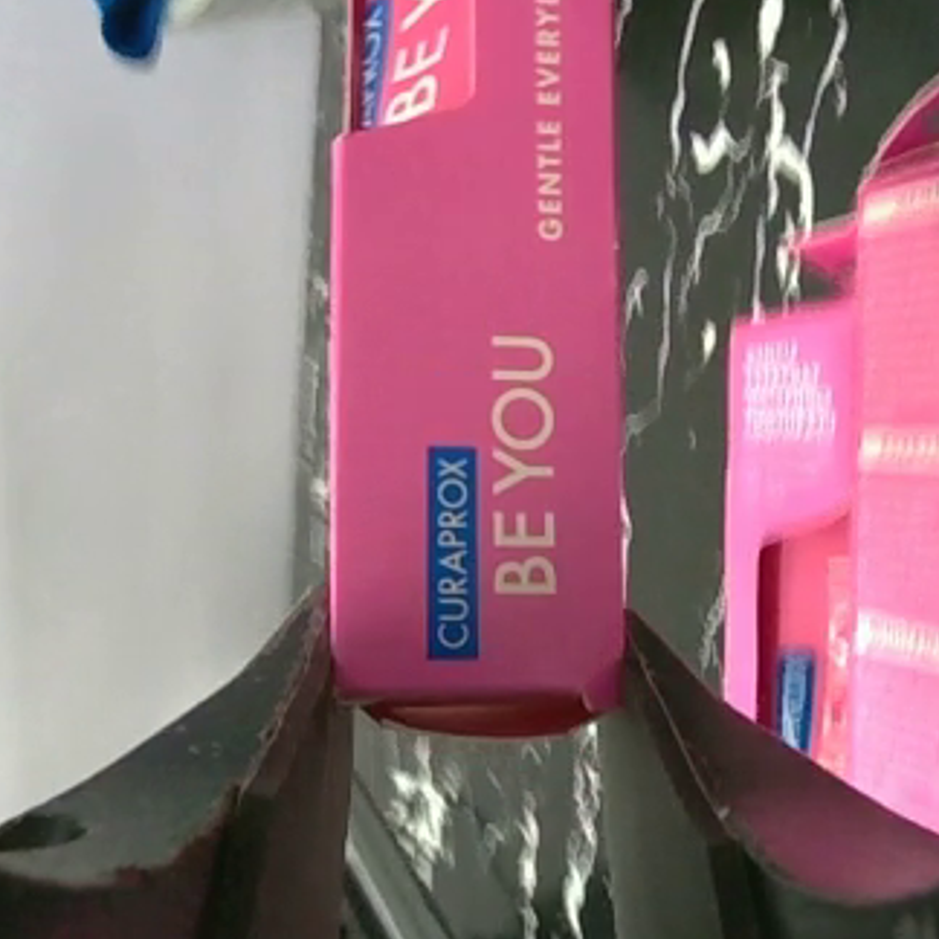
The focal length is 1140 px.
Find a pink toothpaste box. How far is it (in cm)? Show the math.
Location: (476, 352)
Edges: (334, 255), (615, 255)
Span in the image = 615 − 334 = 281 px
Actual span ≈ 3.1 cm
Depth = focal length × actual span / span in the image = 1140 × 3.1 / 281 = 12.6 cm
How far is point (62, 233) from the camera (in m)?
0.654
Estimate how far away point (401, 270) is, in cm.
12.2
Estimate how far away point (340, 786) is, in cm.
8.6
